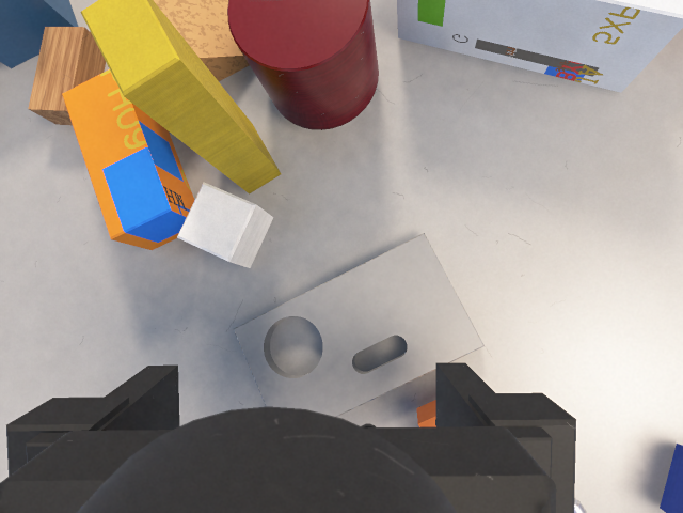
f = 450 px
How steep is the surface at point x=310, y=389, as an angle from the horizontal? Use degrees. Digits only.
0

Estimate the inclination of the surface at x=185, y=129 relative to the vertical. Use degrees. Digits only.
0

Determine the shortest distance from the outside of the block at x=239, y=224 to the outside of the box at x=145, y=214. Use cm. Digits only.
0.4

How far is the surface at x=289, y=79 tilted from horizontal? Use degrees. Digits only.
90

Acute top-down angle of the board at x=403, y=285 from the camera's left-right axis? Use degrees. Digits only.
26

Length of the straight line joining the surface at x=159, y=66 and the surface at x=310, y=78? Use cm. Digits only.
6.8

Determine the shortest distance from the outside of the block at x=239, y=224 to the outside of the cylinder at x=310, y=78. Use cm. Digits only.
4.9

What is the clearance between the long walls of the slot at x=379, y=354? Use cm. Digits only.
1.0

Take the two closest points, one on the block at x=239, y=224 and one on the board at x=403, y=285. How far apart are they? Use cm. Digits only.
2.5

